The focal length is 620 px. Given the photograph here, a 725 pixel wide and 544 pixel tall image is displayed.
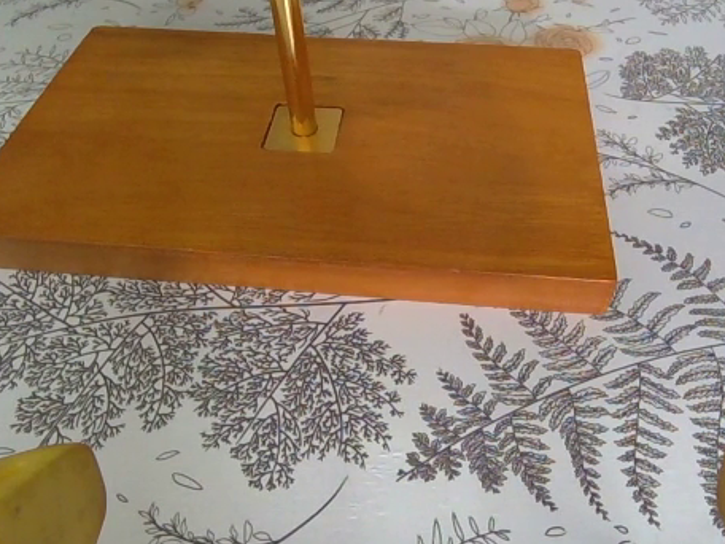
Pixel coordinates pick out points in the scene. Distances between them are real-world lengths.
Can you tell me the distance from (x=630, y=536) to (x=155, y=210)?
0.17 meters

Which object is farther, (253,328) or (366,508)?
(253,328)

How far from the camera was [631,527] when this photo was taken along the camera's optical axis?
0.15 meters

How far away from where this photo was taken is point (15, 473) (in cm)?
8.4

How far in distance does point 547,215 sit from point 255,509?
0.12 metres

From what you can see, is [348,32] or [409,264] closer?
[409,264]

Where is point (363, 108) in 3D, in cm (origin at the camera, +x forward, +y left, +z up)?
(23.1, 0.0, 6.1)

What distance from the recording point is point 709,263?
0.20 m

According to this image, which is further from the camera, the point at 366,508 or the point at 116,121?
the point at 116,121

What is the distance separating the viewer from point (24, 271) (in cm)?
21.4

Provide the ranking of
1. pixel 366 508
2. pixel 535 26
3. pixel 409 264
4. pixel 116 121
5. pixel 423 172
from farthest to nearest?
pixel 535 26, pixel 116 121, pixel 423 172, pixel 409 264, pixel 366 508

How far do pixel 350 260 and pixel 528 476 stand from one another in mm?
79

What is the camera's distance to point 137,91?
0.798 ft

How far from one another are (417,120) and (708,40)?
0.17 m

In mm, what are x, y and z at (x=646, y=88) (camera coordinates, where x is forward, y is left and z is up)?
(260, -125, 81)

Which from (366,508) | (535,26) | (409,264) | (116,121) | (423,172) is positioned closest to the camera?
(366,508)

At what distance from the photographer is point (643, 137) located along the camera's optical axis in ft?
0.79

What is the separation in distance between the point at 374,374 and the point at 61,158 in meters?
0.14

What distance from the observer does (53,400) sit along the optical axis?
185mm

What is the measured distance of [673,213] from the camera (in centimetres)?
21.6

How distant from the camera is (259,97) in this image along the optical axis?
23.8 cm

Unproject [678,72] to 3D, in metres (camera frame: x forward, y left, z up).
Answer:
(0.267, -0.143, 0.090)

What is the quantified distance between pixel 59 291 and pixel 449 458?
0.14 metres
